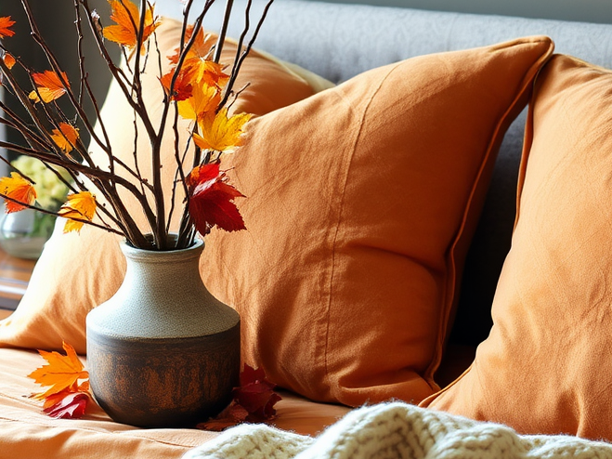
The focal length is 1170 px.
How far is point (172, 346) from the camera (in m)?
1.384
